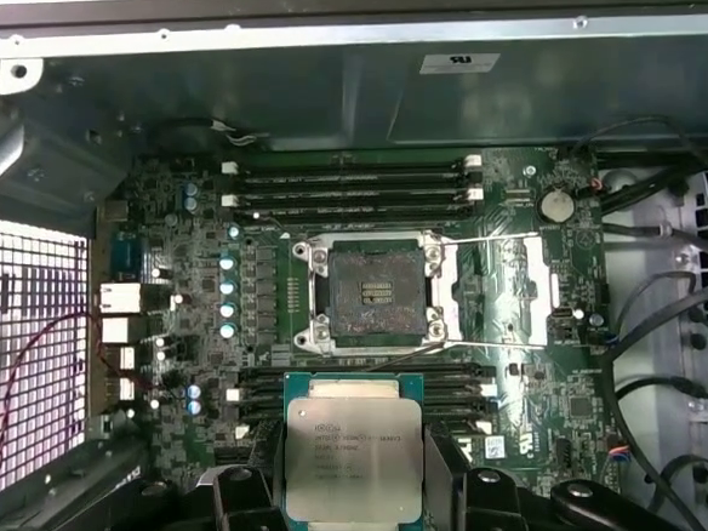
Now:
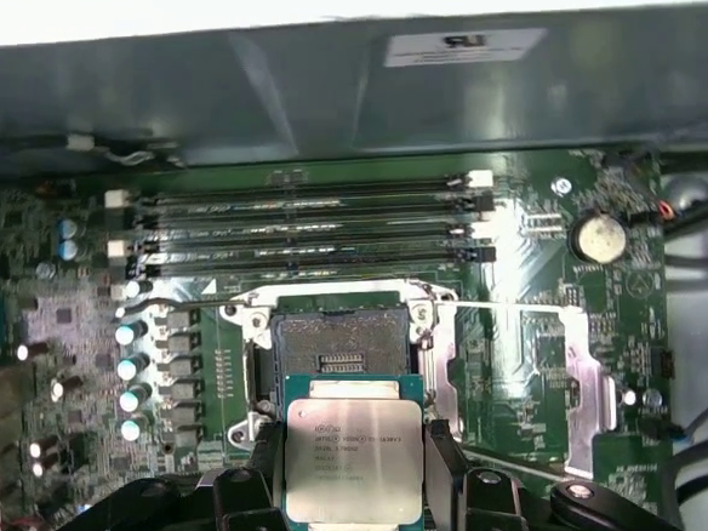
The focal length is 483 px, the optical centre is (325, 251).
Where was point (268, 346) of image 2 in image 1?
[326, 275]
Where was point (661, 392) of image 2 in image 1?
[602, 315]
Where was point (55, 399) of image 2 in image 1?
[172, 309]
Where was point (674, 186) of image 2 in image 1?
[610, 176]
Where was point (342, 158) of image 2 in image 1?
[379, 148]
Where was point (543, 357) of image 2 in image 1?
[518, 288]
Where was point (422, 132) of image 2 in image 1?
[435, 127]
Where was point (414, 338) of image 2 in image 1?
[428, 272]
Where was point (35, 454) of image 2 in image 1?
[160, 344]
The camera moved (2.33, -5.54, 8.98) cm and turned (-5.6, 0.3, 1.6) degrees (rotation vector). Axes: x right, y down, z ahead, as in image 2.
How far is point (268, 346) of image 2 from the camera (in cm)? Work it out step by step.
In image 1: (326, 275)
Lens distortion: small
With the camera's turn undone = (326, 275) rotated by (5.6, -0.3, -1.6) degrees = (323, 228)
Shift in y = 228 - 346 = -118 px
Pixels from centre = 228 - 251 = -23 px
Depth = (focal length * move down - pixels from centre * move ahead) / shift = (483 * (-5.54) - (-23) * 8.98) / (-118) = (-2675.82 - (-206.54)) / (-118) = -2469.28 / (-118) = 20.9 cm
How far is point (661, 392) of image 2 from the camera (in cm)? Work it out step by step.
In image 1: (602, 315)
Lens distortion: small
With the camera's turn undone = (602, 315) rotated by (5.6, -0.3, -1.6) degrees = (598, 260)
Shift in y = 260 - 392 = -132 px
Pixels from centre = 260 - 251 = 9 px
Depth = (focal length * move down - pixels from centre * move ahead) / shift = (483 * (-5.54) - 9 * 8.98) / (-132) = (-2675.82 - 80.82) / (-132) = -2756.64 / (-132) = 20.9 cm
